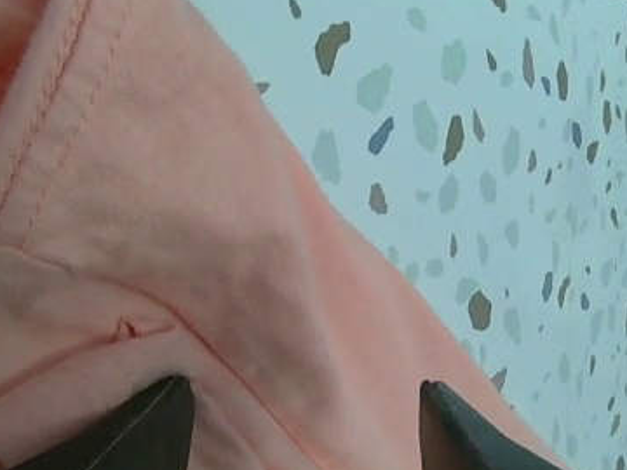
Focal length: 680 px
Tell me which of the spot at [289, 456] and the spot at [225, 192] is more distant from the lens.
spot at [289, 456]
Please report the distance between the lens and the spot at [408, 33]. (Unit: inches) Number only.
8.8
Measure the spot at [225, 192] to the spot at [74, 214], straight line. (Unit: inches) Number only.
1.3
